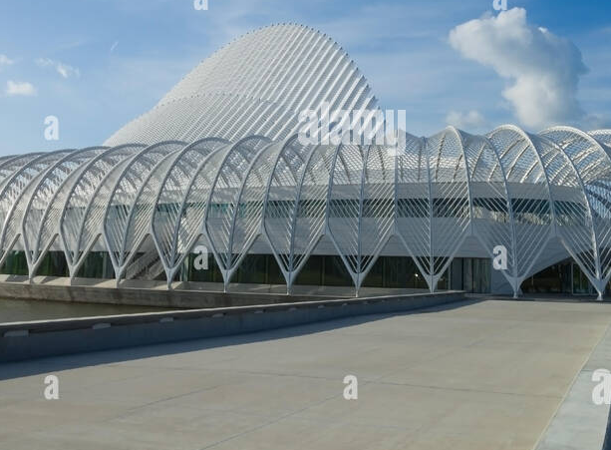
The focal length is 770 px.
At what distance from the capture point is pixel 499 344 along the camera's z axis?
631 inches

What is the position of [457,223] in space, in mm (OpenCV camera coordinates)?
(8417, -117, 42113)

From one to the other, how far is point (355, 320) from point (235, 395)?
12879 millimetres

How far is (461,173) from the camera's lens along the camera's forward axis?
4374cm

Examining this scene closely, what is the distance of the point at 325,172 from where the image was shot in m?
47.1

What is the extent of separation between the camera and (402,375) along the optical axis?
11302 millimetres

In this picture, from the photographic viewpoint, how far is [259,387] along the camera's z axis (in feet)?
32.9

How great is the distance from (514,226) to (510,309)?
13290 mm

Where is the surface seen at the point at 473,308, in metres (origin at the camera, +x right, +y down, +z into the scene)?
(6.35, 3.13, 28.72)

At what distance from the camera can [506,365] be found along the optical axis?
12683mm

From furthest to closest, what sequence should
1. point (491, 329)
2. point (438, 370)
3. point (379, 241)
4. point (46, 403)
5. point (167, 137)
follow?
point (167, 137) > point (379, 241) > point (491, 329) > point (438, 370) > point (46, 403)

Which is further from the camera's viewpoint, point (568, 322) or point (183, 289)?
point (183, 289)

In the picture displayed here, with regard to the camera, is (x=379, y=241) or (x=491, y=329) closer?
(x=491, y=329)

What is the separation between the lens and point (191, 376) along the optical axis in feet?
35.9

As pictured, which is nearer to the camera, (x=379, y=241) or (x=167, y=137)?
(x=379, y=241)

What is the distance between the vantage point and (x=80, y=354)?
13.4 meters

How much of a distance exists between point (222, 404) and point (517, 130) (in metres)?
38.2

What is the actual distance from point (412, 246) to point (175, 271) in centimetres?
1564

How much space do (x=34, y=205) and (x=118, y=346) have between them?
155 feet

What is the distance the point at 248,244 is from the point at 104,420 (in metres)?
37.9

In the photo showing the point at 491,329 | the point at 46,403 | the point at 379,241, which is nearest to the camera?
the point at 46,403

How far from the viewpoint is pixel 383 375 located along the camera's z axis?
11295 mm

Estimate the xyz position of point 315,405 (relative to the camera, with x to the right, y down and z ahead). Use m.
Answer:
(0.13, 2.02, 8.80)
